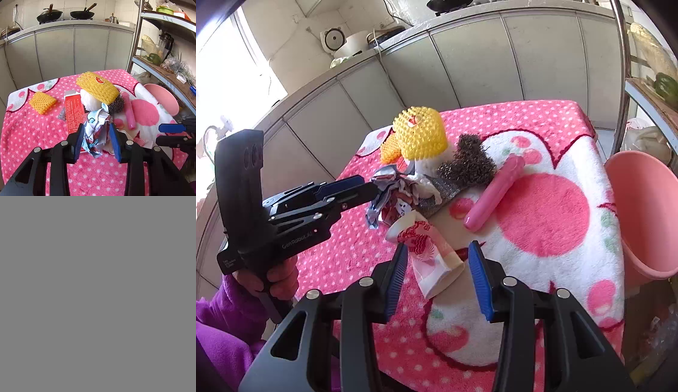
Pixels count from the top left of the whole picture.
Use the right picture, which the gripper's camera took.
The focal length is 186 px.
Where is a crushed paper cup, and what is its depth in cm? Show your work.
Pixel: (431, 257)
Edges: (398, 219), (448, 286)
Size in the image = sqrt((448 - 398)^2 + (286 - 219)^2) = 84 px
Actual size: about 7.9 cm
Depth = focal length * actual size / size in the image = 186 * 7.9 / 84 = 17.5 cm
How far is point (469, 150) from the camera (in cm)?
20.4
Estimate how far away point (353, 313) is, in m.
0.056
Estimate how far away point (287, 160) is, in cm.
55.1
